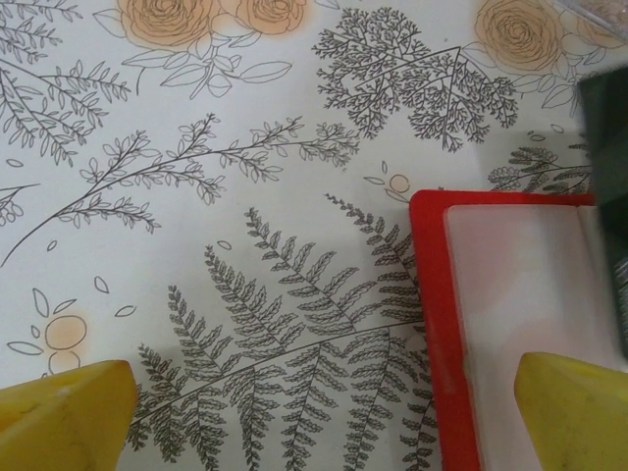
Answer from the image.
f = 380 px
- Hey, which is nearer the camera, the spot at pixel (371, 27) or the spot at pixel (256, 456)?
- That would be the spot at pixel (256, 456).
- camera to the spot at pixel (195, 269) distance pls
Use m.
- Estimated at 0.131m.
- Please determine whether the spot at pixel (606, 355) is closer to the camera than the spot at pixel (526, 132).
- Yes
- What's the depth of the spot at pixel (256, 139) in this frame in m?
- 0.143m or so.
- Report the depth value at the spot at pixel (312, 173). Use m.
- Approximately 0.142m.
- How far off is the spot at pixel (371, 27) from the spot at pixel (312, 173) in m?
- 0.069m
